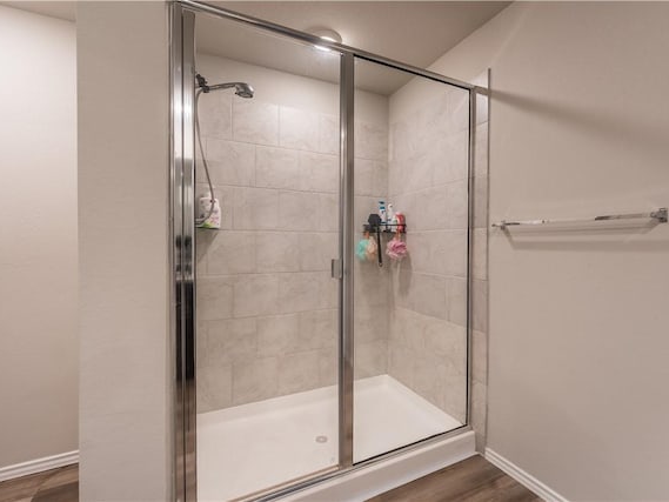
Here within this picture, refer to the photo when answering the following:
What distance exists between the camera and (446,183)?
1929 millimetres

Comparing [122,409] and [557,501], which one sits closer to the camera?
[122,409]

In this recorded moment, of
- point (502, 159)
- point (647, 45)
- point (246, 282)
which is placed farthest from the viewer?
point (246, 282)

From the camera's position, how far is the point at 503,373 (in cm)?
165

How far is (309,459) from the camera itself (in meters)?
1.62

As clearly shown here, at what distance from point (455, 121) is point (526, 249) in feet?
2.73

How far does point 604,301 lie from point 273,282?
5.13 ft

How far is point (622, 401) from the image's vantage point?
1177 mm

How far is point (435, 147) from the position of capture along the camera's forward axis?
199 centimetres

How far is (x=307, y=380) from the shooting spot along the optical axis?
2.06m

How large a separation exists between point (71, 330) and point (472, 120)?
240 cm

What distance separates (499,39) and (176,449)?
2.28 metres

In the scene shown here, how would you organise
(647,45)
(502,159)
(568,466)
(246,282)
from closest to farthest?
(647,45) < (568,466) < (502,159) < (246,282)

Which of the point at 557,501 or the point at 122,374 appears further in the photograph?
the point at 557,501

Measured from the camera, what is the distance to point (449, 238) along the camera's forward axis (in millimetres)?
1922

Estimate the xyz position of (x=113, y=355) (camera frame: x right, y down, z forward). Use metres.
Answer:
(-0.71, 0.34, 1.12)

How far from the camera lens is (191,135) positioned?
1.24 meters

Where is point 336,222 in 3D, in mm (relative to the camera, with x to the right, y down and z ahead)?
(15, -136, 1633)

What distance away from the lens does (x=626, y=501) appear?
117cm

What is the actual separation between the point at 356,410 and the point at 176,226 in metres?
1.33

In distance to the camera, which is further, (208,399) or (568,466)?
(208,399)

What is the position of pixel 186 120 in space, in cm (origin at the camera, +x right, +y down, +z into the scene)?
(-52, -46, 122)

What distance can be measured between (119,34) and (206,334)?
50.7 inches
